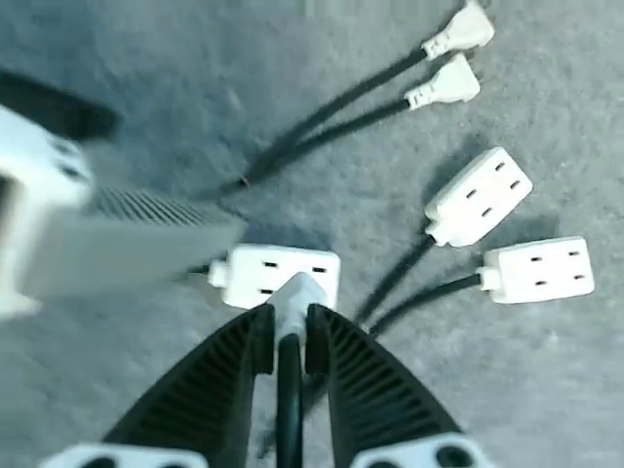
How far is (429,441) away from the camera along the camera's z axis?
0.257 ft

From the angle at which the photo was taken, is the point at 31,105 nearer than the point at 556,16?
Yes

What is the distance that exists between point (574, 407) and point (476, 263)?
0.094 m

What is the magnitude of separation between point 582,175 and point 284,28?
7.49 inches

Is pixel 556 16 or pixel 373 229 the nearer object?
pixel 373 229

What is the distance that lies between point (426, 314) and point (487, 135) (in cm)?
10.8

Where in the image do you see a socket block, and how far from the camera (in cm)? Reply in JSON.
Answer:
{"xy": [255, 274], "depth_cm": 19.8}

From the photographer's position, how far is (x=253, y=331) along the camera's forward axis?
0.114 meters

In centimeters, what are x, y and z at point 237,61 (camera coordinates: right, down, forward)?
(-4.5, -9.0, 23.0)

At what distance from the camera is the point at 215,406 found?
9.0 centimetres

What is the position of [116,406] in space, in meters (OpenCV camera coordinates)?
(-0.092, 0.076, 0.194)

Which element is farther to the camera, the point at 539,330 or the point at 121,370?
the point at 539,330

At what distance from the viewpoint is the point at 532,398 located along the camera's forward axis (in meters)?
0.234

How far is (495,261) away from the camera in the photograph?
225 millimetres

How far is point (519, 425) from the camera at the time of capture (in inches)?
9.08

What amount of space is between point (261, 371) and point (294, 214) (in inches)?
4.55

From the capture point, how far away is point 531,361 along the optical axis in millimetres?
237

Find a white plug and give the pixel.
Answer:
[299,291]

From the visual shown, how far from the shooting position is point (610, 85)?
272 mm
